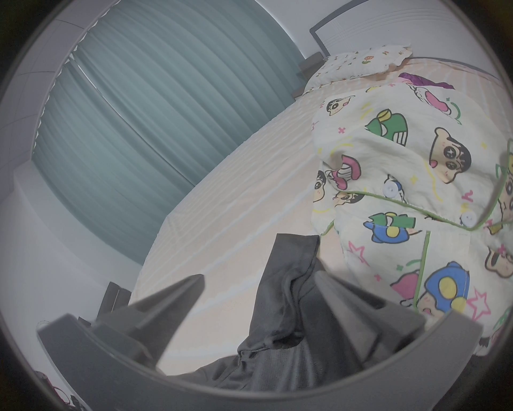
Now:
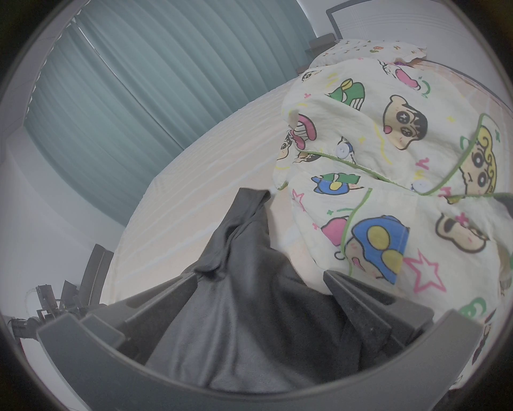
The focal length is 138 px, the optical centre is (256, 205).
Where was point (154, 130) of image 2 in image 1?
[163, 169]
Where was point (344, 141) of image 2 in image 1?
[391, 179]
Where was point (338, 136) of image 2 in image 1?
[384, 174]
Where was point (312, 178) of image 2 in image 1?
[364, 224]
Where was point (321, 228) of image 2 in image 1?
[391, 284]
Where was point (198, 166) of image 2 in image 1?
[214, 205]
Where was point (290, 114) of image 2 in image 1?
[331, 155]
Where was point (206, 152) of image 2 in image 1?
[221, 190]
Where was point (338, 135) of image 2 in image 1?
[384, 173]
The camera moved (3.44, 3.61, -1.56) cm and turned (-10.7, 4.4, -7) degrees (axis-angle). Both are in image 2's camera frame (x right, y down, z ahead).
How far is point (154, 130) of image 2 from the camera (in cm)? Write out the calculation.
In image 1: (163, 169)
Lens distortion: too large to triangulate
Depth by eye ≈ 102.4 cm
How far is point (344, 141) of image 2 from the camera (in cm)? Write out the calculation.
In image 1: (391, 179)
Lens distortion: too large to triangulate
Depth by eye ≈ 11.3 cm
